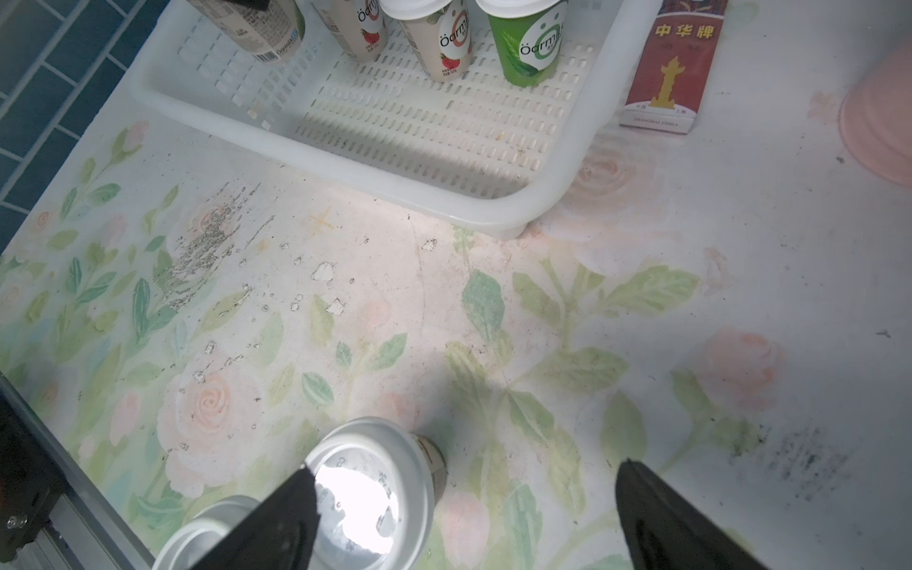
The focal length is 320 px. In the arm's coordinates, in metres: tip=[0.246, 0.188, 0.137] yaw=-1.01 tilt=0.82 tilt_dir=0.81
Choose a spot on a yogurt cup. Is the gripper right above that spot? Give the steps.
Yogurt cup: pixel (527, 22)
Where the gripper would land: (509, 440)
Gap right in the image: about 0.031 m
Gap up in the image: about 0.250 m
Image right, in the arm's axes = (cos(yaw), sin(yaw)) = (cos(-1.01), sin(-1.01)) = (0.532, -0.847)
Image up, in the arm's axes = (-sin(yaw), cos(yaw)) = (0.847, 0.532)
Move = gap right * image right + gap up * image up = 0.031 * (0.532, -0.847) + 0.250 * (0.847, 0.532) = (0.228, 0.107) m
Target = tip + move = (0.246, 0.188) + (0.228, 0.107) = (0.474, 0.295) m
Distance to move = sqrt(0.228^2 + 0.107^2) = 0.252 m
Lined up (within 0.02 m)? 0.252 >= 0.02, so no
